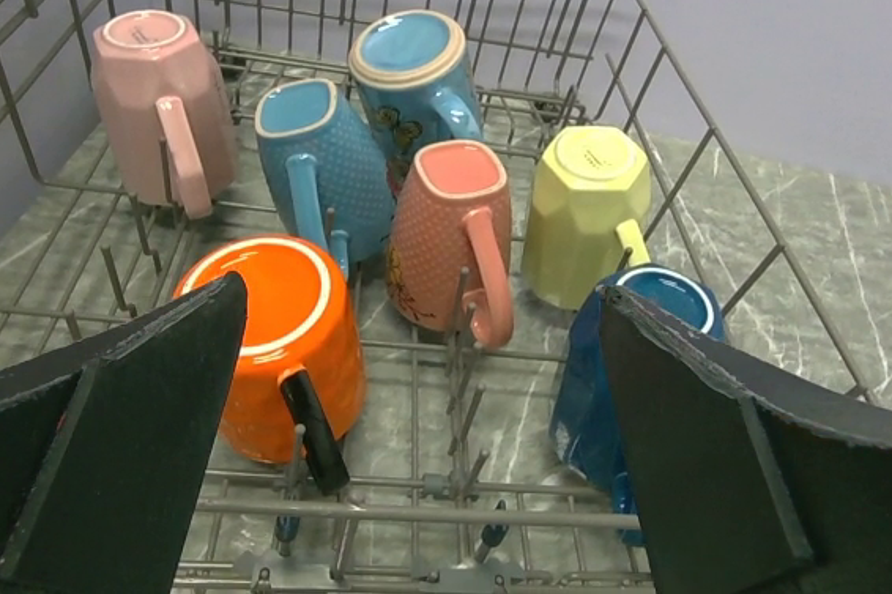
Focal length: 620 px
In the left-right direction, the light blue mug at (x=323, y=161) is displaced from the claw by 67 millimetres to the left.
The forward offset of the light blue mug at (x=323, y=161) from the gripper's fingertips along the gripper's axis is 173 millimetres.
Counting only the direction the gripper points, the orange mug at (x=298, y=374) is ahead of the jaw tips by 35 millimetres.
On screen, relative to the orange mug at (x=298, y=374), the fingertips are higher.
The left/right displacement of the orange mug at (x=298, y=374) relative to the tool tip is 58 millimetres to the left.
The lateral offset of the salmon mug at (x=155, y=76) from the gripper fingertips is 170 millimetres to the left.
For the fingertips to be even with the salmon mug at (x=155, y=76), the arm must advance 216 millimetres.
